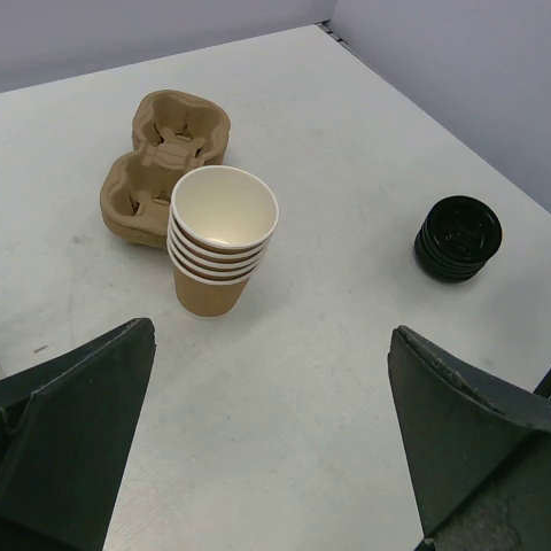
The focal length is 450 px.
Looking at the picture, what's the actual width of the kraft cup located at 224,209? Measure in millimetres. About 90 millimetres.
